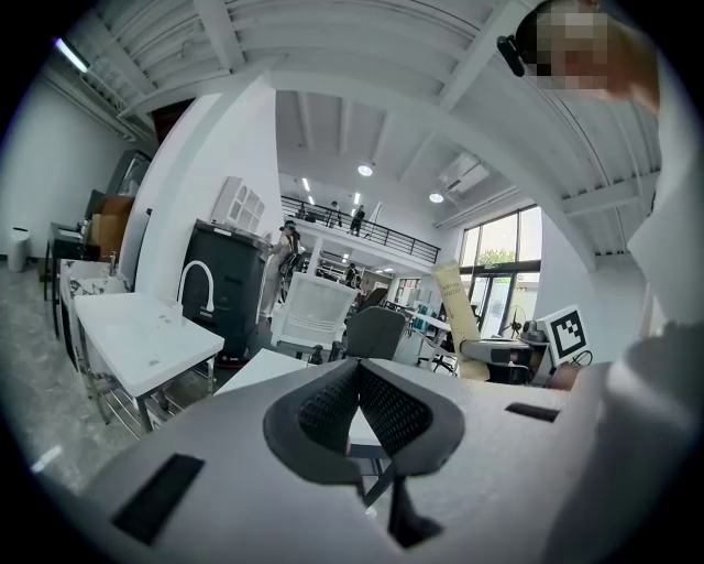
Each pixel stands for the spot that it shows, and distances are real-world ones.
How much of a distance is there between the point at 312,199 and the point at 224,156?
5358 mm

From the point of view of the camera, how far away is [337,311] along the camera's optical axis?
1.15 metres

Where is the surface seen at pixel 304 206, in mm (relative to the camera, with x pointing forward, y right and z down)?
(6187, -2013, -2938)

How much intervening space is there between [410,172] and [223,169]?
18.979ft

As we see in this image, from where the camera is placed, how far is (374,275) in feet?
24.11

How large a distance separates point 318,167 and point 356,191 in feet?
5.72

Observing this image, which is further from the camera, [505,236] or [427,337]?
[505,236]

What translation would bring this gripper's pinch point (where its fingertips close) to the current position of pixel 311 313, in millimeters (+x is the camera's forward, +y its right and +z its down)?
(990, -298, 176)

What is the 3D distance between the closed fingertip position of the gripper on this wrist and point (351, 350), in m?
1.12

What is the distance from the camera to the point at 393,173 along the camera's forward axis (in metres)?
5.65

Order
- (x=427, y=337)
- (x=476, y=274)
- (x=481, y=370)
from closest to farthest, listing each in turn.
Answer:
(x=481, y=370) < (x=427, y=337) < (x=476, y=274)

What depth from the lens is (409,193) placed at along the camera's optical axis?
6.19 meters

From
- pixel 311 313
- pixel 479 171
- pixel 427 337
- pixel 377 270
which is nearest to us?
pixel 311 313

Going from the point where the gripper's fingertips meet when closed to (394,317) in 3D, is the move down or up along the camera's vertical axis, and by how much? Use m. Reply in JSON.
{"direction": "down", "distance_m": 0.210}

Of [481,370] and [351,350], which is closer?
[481,370]

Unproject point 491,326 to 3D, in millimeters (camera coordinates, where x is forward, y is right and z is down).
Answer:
(3815, 3846, 1319)

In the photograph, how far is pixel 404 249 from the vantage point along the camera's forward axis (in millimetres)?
6615

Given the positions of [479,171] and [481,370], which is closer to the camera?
[481,370]

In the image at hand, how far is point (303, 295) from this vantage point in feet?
3.43

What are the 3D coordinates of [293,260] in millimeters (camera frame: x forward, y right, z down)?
(2395, -918, -290)

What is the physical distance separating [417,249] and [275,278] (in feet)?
19.33

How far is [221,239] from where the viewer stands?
0.94 meters

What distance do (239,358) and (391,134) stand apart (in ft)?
20.94

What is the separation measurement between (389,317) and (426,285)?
21.381 feet

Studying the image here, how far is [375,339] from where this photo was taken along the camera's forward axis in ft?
3.71

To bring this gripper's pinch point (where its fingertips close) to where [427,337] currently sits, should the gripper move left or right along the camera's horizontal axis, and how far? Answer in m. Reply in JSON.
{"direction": "right", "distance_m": 1.106}

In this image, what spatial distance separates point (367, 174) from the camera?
513.4cm
